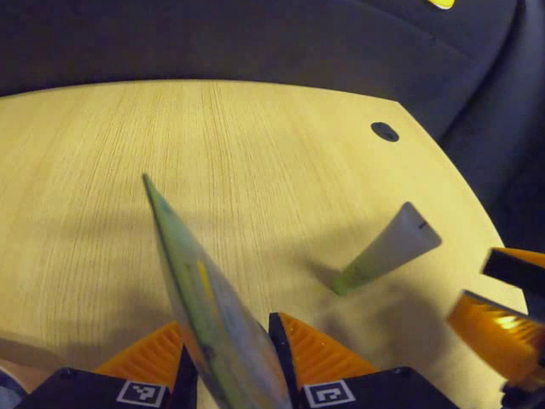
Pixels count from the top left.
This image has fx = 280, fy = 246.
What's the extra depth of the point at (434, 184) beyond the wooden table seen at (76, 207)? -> Roughly 6.8 inches
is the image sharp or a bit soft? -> a bit soft and grainy
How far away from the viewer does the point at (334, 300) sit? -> Roughly 9.3 inches
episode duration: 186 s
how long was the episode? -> 186 s
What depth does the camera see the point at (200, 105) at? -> Roughly 14.3 inches
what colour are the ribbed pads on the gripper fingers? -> The ribbed pads are orange.
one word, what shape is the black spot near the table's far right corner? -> oval
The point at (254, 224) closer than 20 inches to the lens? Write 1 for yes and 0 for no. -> 1
